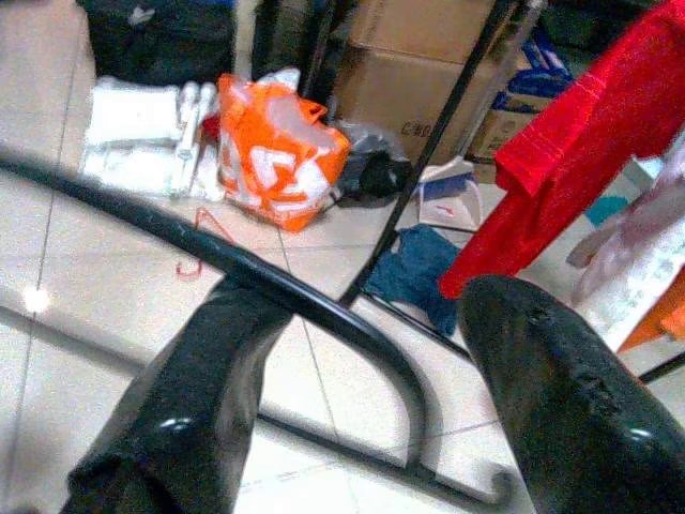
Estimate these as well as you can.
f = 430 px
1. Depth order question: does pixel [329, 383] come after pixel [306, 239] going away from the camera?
No
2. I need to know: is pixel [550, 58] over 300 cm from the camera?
No
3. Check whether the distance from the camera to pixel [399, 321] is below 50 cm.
No
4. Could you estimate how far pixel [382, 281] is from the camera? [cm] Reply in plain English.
About 115 cm from the camera.
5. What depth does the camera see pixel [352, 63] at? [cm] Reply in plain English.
125 cm.
